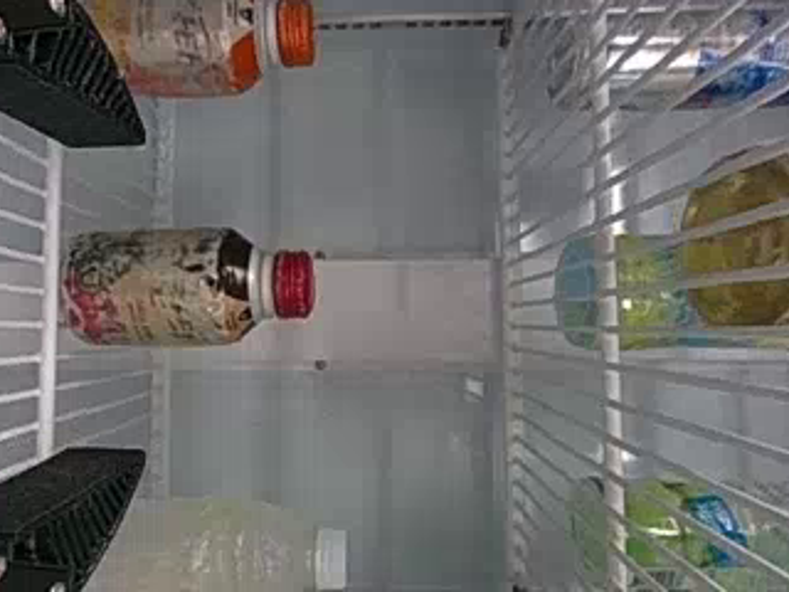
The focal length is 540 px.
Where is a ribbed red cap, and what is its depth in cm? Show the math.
Location: (294, 284)
Opposite edges: (294, 252), (294, 316)
Size in pixels = 316 - 252 = 64 px
Real size ≈ 3.4 cm
Distance from the camera = focal length * real size / size in pixels = 540 * 3.4 / 64 = 28.7 cm
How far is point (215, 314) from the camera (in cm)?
27.5
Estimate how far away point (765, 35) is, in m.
0.16
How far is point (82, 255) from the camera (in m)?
0.28
